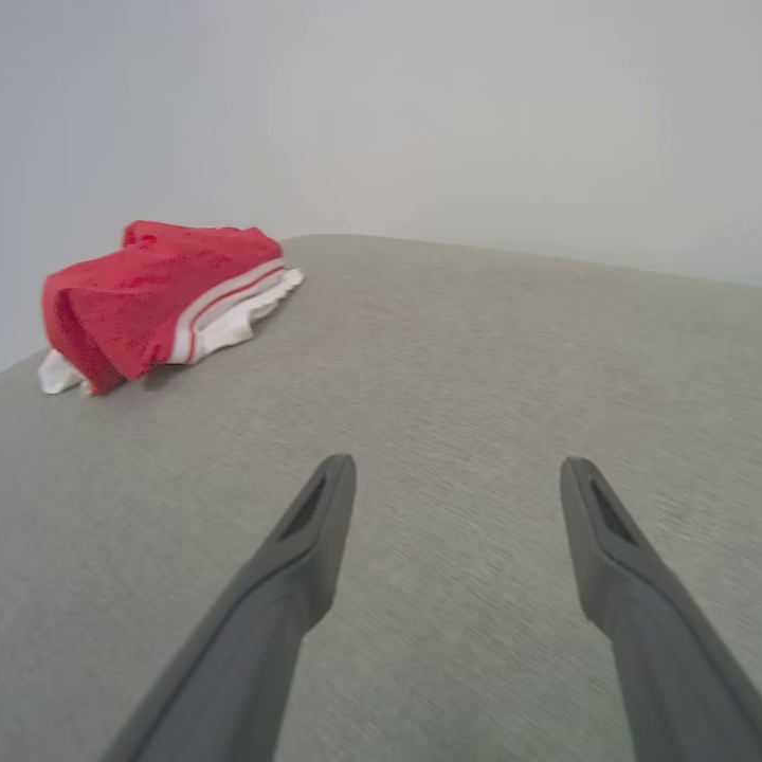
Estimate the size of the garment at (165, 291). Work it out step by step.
Physical size ≈ 18.4 cm
Endpoints: (47, 331), (281, 253)
Size in the image = sqrt((281 - 47)^2 + (331 - 253)^2) = 247 px
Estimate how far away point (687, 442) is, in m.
0.233
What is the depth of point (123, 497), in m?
0.274
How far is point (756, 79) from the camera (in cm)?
42.3
